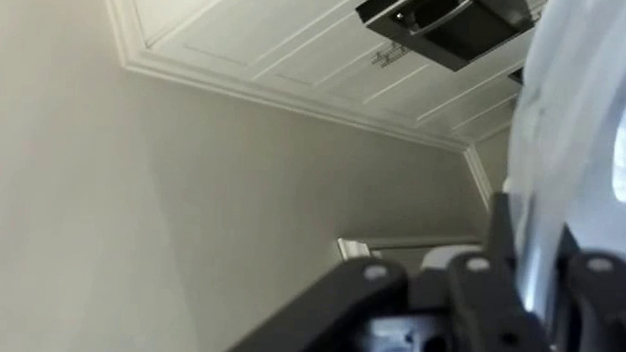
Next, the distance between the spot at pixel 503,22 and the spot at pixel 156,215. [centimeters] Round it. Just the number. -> 165
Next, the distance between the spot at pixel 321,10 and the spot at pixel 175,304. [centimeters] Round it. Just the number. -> 123
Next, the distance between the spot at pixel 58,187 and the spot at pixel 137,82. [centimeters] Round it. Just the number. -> 63
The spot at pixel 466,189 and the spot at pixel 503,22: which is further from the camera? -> spot at pixel 466,189
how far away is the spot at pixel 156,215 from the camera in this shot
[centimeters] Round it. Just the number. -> 257
